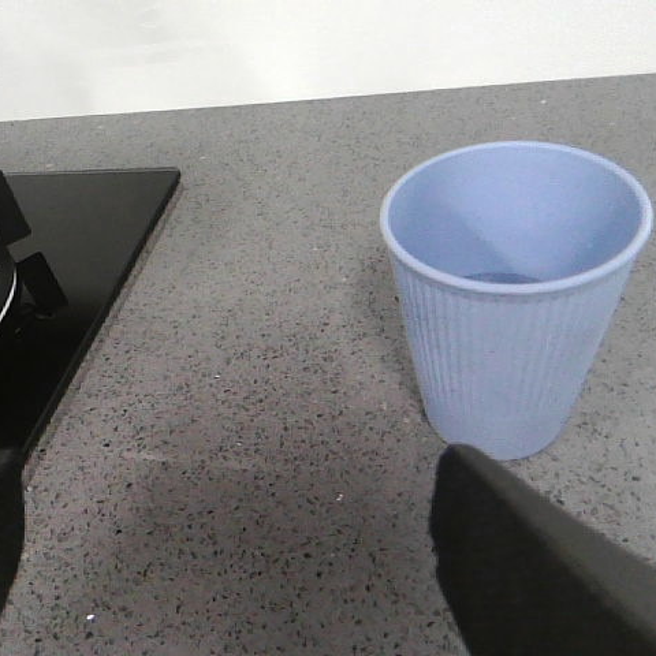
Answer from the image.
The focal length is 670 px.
To line the gripper up with the pale blue ribbed cup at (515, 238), it needs to move eleven centimetres right.
The pale blue ribbed cup lies ahead of the gripper tips, along the gripper axis, by sixteen centimetres.
